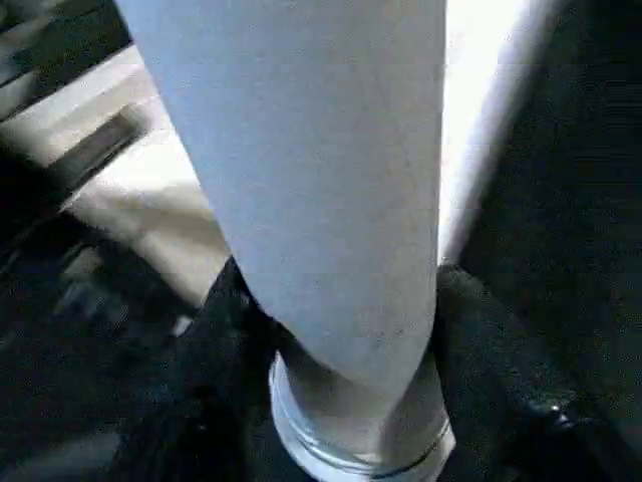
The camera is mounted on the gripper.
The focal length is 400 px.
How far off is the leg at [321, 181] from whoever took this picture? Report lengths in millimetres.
57
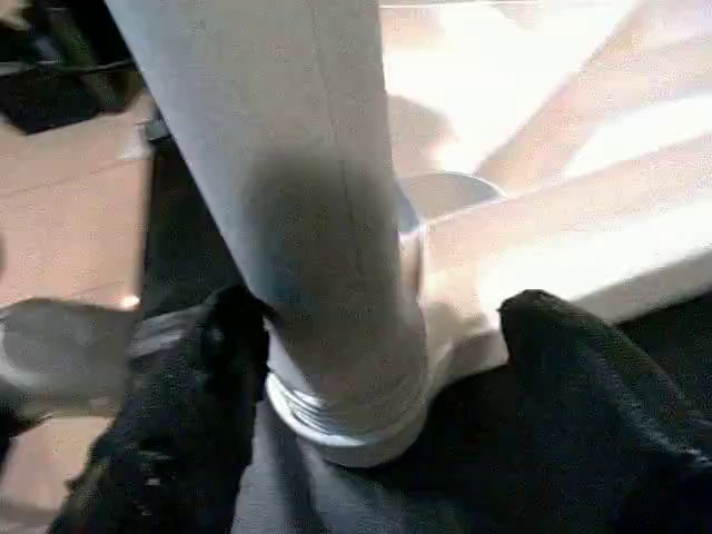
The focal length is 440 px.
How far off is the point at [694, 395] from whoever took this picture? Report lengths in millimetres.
156
